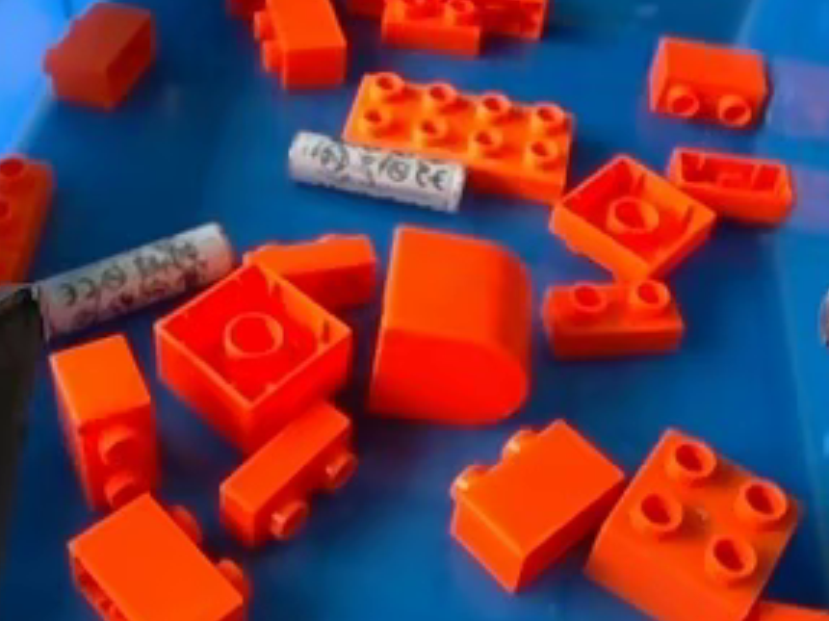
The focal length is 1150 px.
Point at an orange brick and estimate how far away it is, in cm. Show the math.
Pixel: (691, 544)
Edge pixels: (646, 615), (741, 470)
Apparent span = √((741 - 646)² + (615 - 470)²) = 173 px
Actual span ≈ 3.3 cm
Depth = focal length × actual span / apparent span = 1150 × 3.3 / 173 = 21.9 cm
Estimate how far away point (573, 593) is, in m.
0.217
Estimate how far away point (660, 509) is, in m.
0.211
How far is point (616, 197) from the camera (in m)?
0.291
